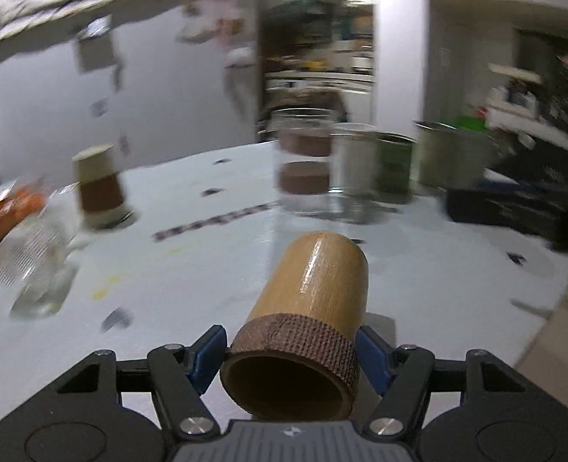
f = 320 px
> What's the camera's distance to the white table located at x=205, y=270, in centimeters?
30.7 cm
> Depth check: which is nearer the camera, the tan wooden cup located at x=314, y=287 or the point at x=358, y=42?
The tan wooden cup located at x=314, y=287
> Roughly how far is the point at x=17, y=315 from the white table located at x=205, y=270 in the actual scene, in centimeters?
21.4 cm
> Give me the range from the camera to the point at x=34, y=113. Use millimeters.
865 mm
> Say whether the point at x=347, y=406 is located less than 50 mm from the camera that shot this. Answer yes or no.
No
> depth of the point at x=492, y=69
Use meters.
1.335 m
